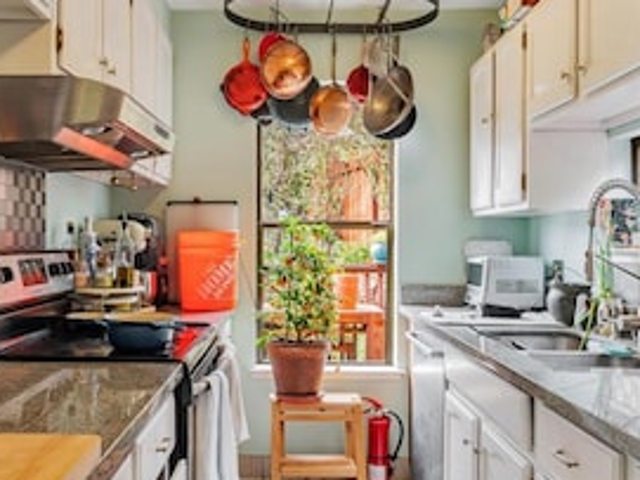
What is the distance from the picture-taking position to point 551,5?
2646mm

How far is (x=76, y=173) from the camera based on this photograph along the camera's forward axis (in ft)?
9.22

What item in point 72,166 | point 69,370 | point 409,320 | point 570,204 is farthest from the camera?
point 409,320

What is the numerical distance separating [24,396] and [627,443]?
3.86 ft

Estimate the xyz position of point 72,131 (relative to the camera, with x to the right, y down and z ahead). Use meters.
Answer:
(-0.73, -0.32, 1.85)

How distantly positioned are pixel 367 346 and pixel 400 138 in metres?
1.18

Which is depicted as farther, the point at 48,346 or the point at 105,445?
the point at 48,346

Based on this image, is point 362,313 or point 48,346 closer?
point 48,346

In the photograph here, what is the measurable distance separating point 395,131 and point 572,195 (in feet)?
3.08

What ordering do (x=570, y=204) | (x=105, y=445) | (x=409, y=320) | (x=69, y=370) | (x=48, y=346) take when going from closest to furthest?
(x=105, y=445)
(x=69, y=370)
(x=48, y=346)
(x=570, y=204)
(x=409, y=320)

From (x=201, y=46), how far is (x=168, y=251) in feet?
3.76

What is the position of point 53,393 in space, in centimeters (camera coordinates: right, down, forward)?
(-58, 33, 137)

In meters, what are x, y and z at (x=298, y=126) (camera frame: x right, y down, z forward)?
(-0.13, -0.60, 3.48)

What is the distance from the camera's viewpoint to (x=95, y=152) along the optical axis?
2.05 metres

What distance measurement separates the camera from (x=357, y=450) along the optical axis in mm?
2990

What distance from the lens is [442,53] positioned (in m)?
3.68

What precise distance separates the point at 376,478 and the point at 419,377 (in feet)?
1.91

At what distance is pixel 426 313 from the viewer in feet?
10.7

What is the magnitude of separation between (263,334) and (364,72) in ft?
4.86

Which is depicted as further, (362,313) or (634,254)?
(362,313)

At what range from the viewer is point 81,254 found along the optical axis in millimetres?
2895

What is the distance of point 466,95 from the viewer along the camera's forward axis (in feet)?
12.1

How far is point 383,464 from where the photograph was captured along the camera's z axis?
11.1 ft
